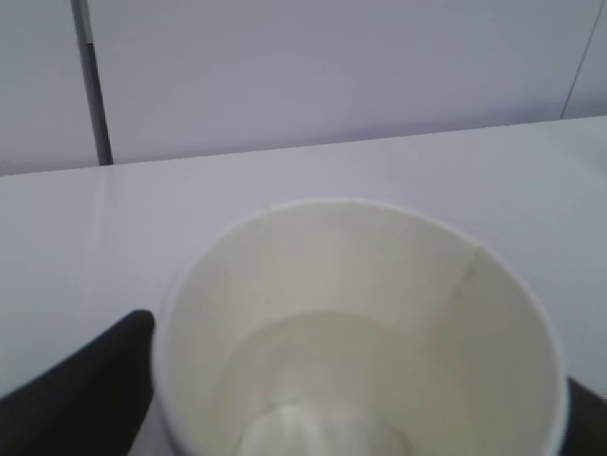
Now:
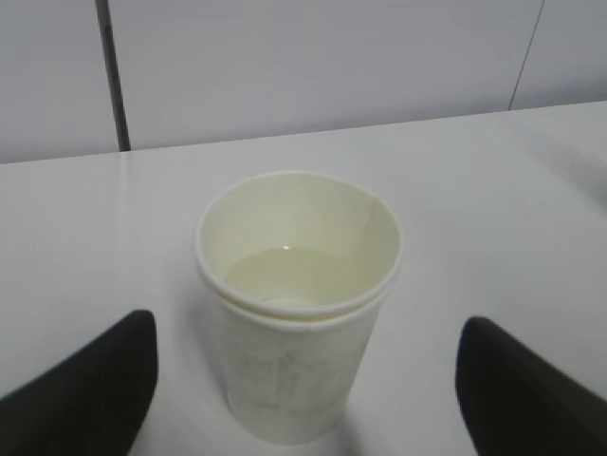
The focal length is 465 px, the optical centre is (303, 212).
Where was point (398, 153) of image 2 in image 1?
[441, 169]
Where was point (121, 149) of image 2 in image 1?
[101, 162]
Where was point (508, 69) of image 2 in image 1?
[563, 71]
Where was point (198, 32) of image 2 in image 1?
[196, 18]
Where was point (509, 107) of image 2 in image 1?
[562, 115]
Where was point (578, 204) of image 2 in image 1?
out of view
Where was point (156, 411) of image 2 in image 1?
out of view
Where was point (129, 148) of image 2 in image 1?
[111, 161]
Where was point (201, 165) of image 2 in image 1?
[198, 184]
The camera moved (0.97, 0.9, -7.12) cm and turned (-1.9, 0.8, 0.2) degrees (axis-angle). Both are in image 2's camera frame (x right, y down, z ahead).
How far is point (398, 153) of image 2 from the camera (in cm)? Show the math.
In image 1: (441, 169)
Lens distortion: small
With the camera's turn undone = (441, 169) rotated by (1.9, -0.8, -0.2) degrees = (434, 153)
Disparity in x = 434 - 398 = 36 px
Pixels from centre = 434 - 303 = 131 px
Depth = (focal length * move right - pixels from centre * move ahead) / disparity = (465 * 0.97 - 131 * (-7.12)) / 36 = (451.05 - (-932.72)) / 36 = 1383.77 / 36 = 38.4 cm
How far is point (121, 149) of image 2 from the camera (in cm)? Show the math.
In image 1: (101, 162)
Lens distortion: small
With the camera's turn undone = (101, 162) rotated by (1.9, -0.8, -0.2) degrees = (92, 147)
Disparity in x = 92 - 121 = -29 px
Pixels from centre = 92 - 303 = -211 px
Depth = (focal length * move right - pixels from centre * move ahead) / disparity = (465 * 0.97 - (-211) * (-7.12)) / (-29) = (451.05 - 1502.32) / (-29) = -1051.27 / (-29) = 36.3 cm
